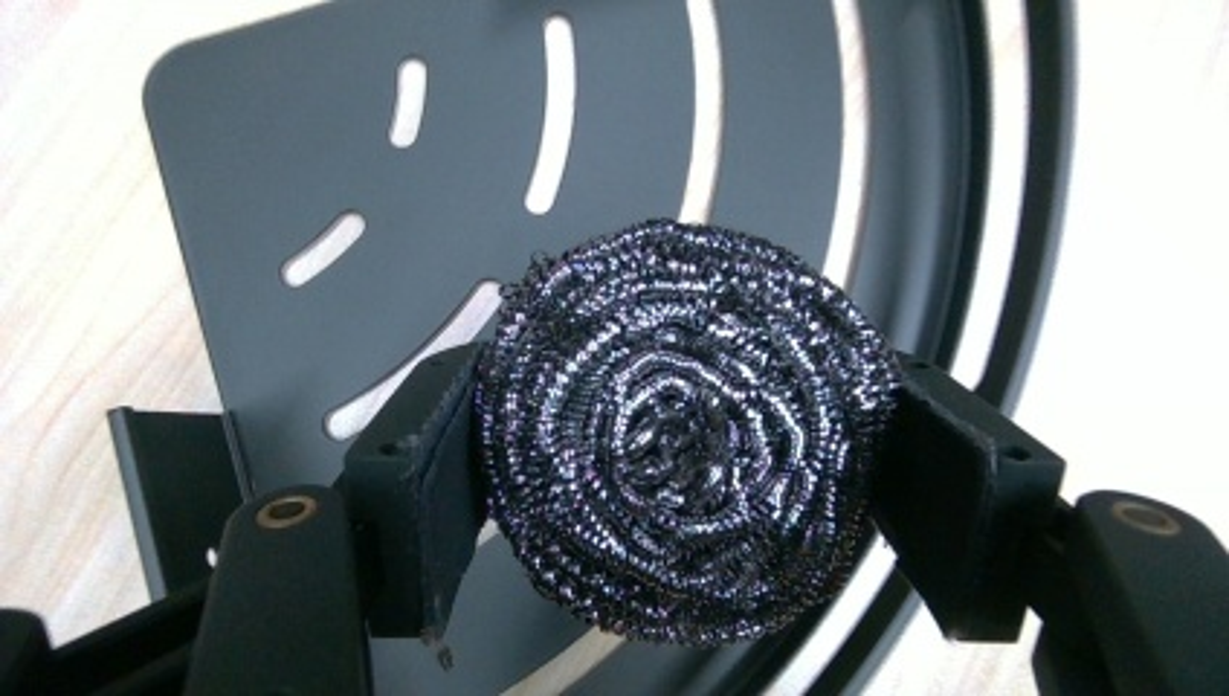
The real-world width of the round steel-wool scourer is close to 2.1 inches.
